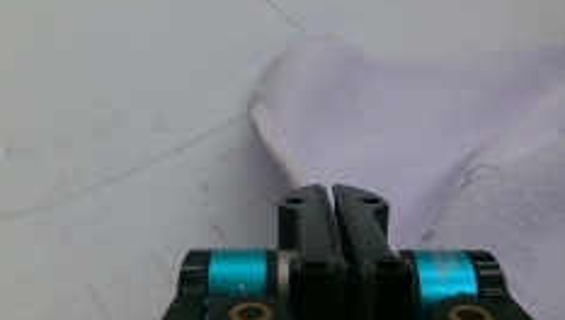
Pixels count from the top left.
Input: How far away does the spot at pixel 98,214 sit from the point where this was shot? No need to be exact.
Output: The camera is 6 inches from the spot at pixel 98,214.
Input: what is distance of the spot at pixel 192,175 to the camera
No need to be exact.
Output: That's 7 inches.
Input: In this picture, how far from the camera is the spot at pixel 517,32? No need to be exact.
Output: Around 9 inches.
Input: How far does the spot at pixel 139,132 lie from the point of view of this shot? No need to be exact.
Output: 7 inches or so.
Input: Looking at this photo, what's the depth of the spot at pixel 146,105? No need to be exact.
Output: Estimated at 7 inches.
